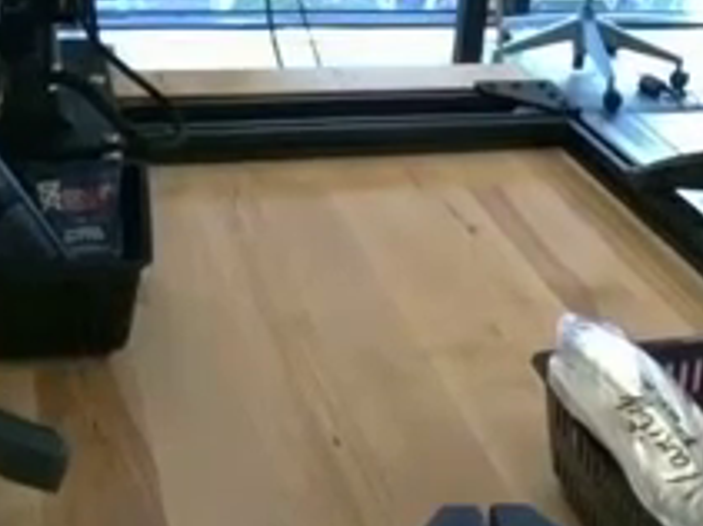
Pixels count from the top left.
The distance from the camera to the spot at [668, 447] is 13.7in.
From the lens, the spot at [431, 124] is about 29.2in away.
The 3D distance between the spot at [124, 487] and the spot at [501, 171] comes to 15.1in.
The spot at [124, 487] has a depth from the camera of 16.3in.
